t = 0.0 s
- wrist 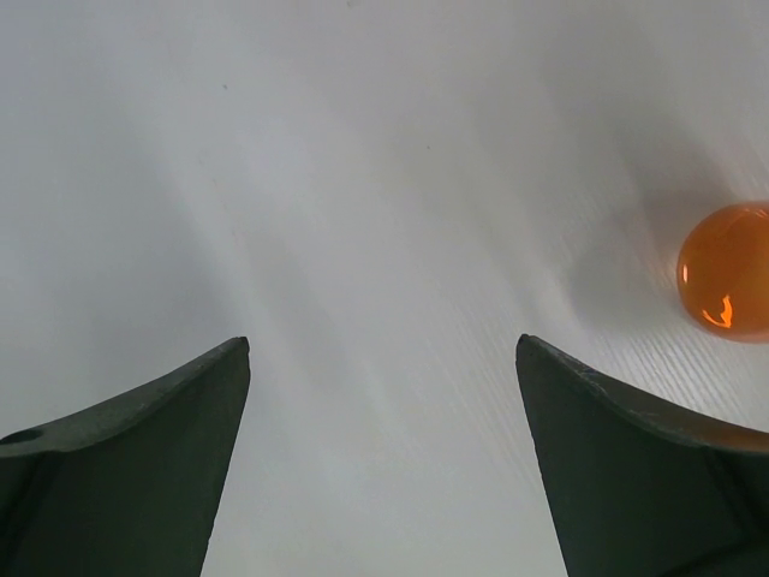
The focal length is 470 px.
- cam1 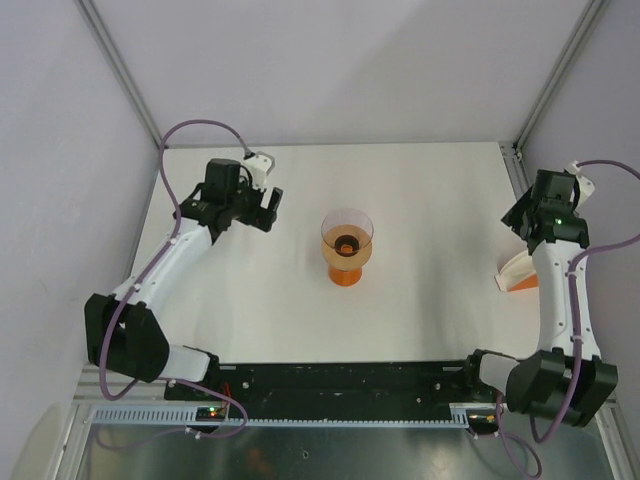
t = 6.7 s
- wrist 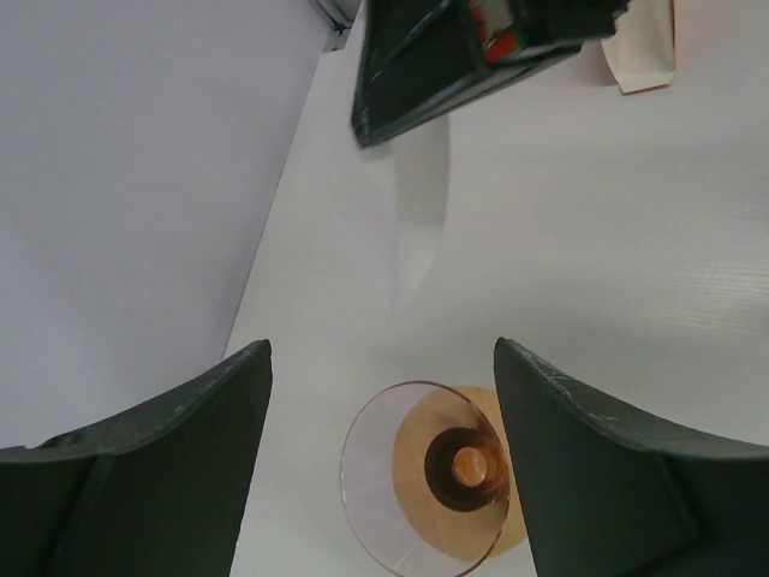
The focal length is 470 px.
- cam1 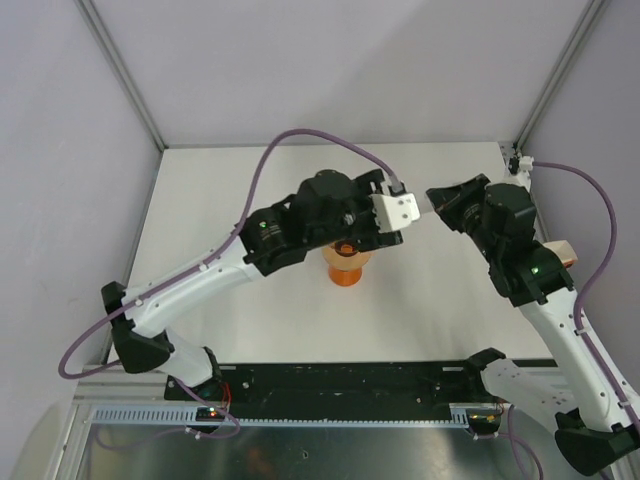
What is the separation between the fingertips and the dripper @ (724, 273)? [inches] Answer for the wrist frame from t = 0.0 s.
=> 9.8
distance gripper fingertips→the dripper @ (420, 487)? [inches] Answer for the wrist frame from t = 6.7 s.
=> 9.8
